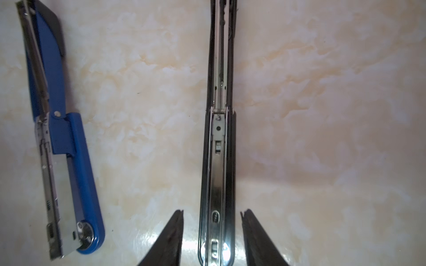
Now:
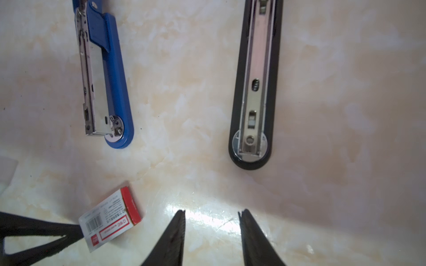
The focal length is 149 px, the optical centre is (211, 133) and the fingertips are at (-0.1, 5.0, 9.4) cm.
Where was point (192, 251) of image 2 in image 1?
out of view
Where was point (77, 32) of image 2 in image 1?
[38, 142]
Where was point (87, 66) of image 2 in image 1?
[50, 178]
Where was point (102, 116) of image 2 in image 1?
[69, 233]
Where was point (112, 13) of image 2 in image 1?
[77, 110]
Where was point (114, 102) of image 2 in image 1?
[82, 205]
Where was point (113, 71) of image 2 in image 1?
[80, 174]
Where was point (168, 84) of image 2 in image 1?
[138, 187]
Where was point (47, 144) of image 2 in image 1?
out of view
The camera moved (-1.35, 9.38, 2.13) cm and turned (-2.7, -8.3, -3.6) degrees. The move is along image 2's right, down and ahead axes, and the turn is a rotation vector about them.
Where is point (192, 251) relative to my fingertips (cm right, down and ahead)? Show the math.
Same point in image 1: out of view, so can't triangulate
Depth: about 14.7 cm
Right of the camera: about -1.9 cm
Down from the camera: about 10.9 cm
Offset = (right, down, depth) - fingertips = (-1.9, 10.9, 14.7) - (-0.1, 5.0, 9.4) = (-1.8, 5.9, 5.3) cm
Between the fingers? no
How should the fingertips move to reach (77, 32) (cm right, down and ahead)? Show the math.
Same point in image 1: (38, 142)
Lens distortion: small, but non-square pixels can throw off triangulation
Depth: about 15.8 cm
Right of the camera: about -14.2 cm
Down from the camera: about -10.0 cm
Offset = (right, down, depth) - fingertips = (-14.2, -10.0, 15.8) - (-0.1, 5.0, 9.4) = (-14.1, -15.0, 6.4) cm
Between the fingers? no
